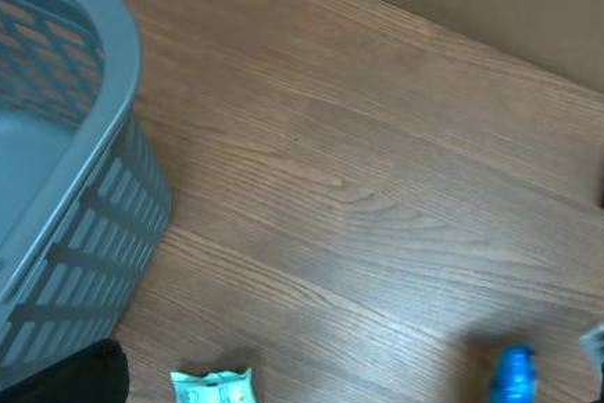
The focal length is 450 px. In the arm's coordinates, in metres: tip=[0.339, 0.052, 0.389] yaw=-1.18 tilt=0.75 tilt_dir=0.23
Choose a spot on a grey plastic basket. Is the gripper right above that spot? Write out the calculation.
Grey plastic basket: pixel (43, 199)
Where the gripper would land: (303, 343)
Error right in the picture ≈ -0.134 m
Error up in the picture ≈ 0.068 m
Picture right, in the arm's axes = (cos(yaw), sin(yaw)) = (cos(-1.18), sin(-1.18)) = (0.381, -0.925)
Picture up, in the arm's axes = (-sin(yaw), cos(yaw)) = (0.925, 0.381)
Move = error right · picture right + error up · picture up = -0.134 · (0.381, -0.925) + 0.068 · (0.925, 0.381) = (0.012, 0.150) m
Goal = tip + move = (0.339, 0.052) + (0.012, 0.150) = (0.351, 0.202) m
Distance to move = √(0.012² + 0.150²) = 0.150 m
Lined up (within 0.02 m)? 0.150 ≥ 0.02, so no
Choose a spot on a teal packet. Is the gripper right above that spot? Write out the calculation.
Teal packet: pixel (213, 398)
Where the gripper would land: (303, 343)
Error right in the picture ≈ -0.082 m
Error up in the picture ≈ -0.049 m
Picture right, in the arm's axes = (cos(yaw), sin(yaw)) = (cos(-1.18), sin(-1.18)) = (0.381, -0.925)
Picture up, in the arm's axes = (-sin(yaw), cos(yaw)) = (0.925, 0.381)
Move = error right · picture right + error up · picture up = -0.082 · (0.381, -0.925) + (-0.049) · (0.925, 0.381) = (-0.077, 0.057) m
Goal = tip + move = (0.339, 0.052) + (-0.077, 0.057) = (0.262, 0.109) m
Distance to move = √((-0.077)² + 0.057²) = 0.096 m
Lined up (within 0.02 m)? 0.096 ≥ 0.02, so no
